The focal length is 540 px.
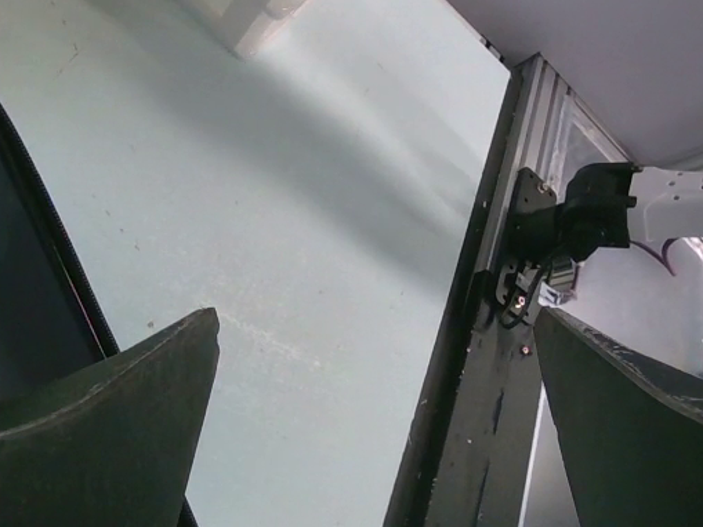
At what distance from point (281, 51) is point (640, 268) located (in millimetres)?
617

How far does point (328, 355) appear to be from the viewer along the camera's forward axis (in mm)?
466

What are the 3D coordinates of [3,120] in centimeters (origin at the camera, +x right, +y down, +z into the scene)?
(-16.2, -6.7, 25.7)

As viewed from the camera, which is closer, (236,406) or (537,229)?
(236,406)

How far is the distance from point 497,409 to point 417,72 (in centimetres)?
38.5

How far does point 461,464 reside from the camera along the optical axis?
20.26 inches

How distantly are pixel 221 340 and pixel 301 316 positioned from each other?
0.238 feet

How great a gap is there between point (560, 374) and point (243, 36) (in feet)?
1.385

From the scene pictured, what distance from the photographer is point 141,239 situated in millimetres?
400

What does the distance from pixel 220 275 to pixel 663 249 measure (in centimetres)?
74.9

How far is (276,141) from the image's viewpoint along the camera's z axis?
48.5cm

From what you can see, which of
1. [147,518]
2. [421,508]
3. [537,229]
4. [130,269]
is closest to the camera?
[147,518]

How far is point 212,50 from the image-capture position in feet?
1.537

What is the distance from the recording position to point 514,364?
585 millimetres

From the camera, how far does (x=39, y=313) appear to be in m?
0.280

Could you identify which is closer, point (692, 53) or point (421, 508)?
point (421, 508)

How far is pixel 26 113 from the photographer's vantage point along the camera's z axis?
376 millimetres

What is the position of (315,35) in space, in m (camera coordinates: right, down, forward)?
(-0.036, -0.229, 0.539)

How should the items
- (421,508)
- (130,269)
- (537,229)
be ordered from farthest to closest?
(537,229)
(421,508)
(130,269)

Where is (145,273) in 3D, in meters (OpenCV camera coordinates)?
(-0.148, 0.007, 0.396)

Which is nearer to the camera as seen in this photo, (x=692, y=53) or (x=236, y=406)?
(x=236, y=406)

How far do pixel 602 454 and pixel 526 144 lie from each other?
0.652 m

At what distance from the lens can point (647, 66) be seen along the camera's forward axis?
0.724m
